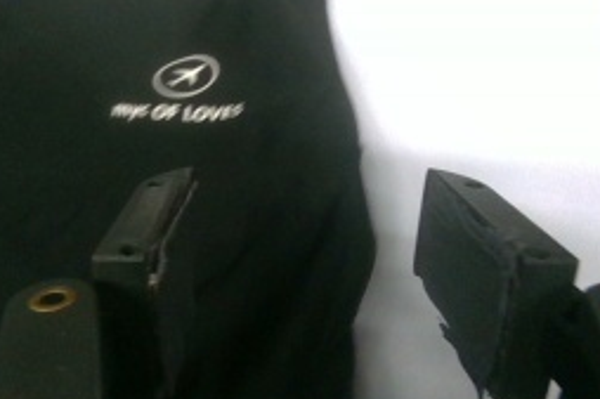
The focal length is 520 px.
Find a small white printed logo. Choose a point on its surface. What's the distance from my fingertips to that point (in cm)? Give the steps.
Where the fingertips would meet: at (297, 213), depth: about 11.2 cm
Small white printed logo: at (185, 93), depth: about 18.5 cm
Forward = object depth - fingertip depth = 18.5 - 11.2 = 7.3 cm
Right of the fingertips: about -3.4 cm
Down from the fingertips: about -3.9 cm
Distance = sqrt(forward^2 + right^2 + down^2) = sqrt(7.3^2 + (-3.4)^2 + (-3.9)^2) = 8.9 cm
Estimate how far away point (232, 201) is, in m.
0.153
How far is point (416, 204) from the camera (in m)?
0.151
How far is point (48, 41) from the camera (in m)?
0.209
